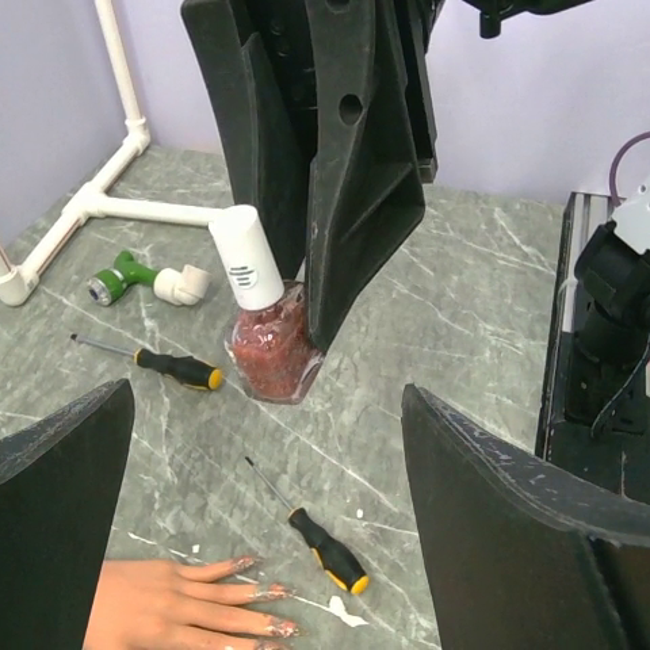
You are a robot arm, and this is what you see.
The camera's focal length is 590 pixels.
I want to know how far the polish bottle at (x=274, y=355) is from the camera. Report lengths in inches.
7.6 in
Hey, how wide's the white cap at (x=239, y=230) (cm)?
1.5 cm
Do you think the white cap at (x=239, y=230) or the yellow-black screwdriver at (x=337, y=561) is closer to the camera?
the white cap
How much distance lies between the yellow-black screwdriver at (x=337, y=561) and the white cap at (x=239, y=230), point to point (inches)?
14.0 in
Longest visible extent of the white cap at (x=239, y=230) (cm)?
3.3 cm
